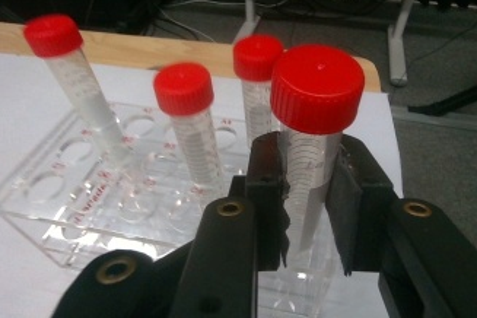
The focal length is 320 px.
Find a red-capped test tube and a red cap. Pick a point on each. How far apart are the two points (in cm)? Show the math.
Red-capped test tube: at (257, 50), depth ≈ 12.6 cm
Red cap: at (51, 34), depth ≈ 13.4 cm
Offset across the image ≈ 8.9 cm
Depth offset = 13.4 - 12.6 = 0.8 cm
Distance = sqrt(offset across the image^2 + depth offset^2) = sqrt(8.9^2 + 0.8^2) = 8.9 cm
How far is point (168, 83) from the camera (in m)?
0.112
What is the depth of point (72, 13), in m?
1.353
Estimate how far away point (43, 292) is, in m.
0.182
